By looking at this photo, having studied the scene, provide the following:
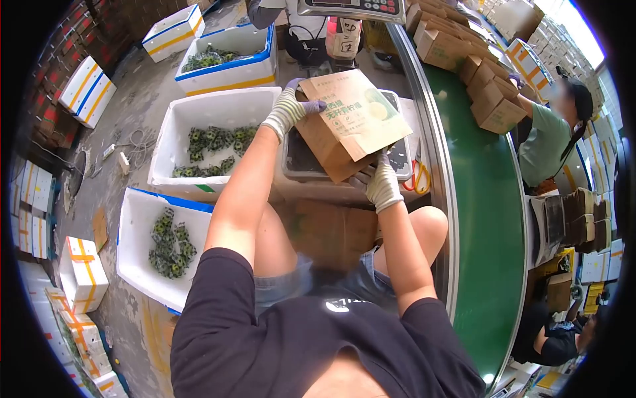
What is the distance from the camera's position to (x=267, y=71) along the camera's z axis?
790mm

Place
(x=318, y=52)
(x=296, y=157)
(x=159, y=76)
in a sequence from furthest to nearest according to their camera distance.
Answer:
(x=159, y=76), (x=318, y=52), (x=296, y=157)

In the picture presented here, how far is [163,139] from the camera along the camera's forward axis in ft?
1.990

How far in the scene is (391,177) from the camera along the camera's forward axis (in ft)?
1.304

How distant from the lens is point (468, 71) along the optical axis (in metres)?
0.570

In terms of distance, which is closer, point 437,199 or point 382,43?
point 437,199

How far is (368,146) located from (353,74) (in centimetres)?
21.3

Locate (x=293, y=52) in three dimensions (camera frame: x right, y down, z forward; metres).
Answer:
(-0.122, -0.622, 0.755)

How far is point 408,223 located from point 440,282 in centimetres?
28.7

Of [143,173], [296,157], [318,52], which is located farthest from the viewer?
[143,173]

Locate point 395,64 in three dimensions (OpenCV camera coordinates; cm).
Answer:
(48.0, -81.1, 105.7)

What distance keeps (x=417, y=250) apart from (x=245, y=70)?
92.7cm

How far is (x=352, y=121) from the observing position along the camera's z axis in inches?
15.65

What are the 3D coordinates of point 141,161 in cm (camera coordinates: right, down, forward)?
(-108.7, -18.1, 86.6)

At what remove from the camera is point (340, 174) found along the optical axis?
1.451 ft

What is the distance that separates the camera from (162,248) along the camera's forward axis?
2.275 feet

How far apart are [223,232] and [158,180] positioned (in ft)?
1.639

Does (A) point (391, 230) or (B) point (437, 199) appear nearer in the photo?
(A) point (391, 230)

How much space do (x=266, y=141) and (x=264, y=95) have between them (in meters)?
0.470

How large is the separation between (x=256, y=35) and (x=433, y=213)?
1.215 m

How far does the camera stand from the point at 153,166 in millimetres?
552

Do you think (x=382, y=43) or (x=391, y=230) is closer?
(x=391, y=230)

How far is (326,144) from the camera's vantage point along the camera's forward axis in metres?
0.418
